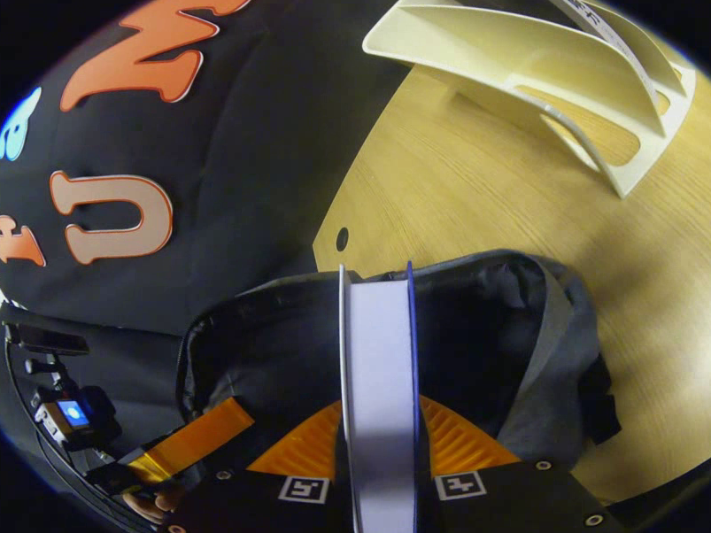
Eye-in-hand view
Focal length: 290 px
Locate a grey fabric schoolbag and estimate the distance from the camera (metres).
(x=502, y=333), 0.244 metres
